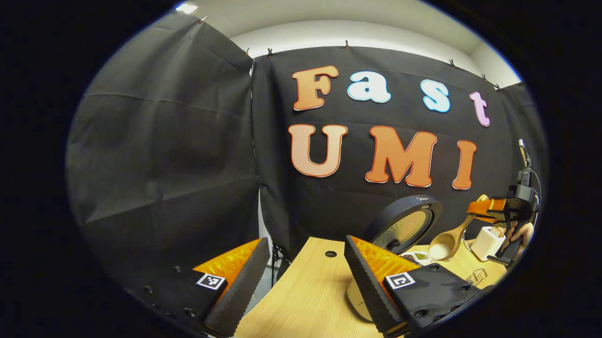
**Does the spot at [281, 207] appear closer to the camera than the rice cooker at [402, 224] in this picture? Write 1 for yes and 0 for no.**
0

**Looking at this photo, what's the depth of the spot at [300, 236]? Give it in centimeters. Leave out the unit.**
104.8

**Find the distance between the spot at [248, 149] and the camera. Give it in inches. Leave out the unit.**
36.6

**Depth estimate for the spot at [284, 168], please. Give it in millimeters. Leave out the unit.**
990

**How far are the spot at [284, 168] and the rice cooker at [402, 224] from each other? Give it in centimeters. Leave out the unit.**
77.7

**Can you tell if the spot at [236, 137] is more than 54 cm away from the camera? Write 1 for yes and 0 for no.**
1

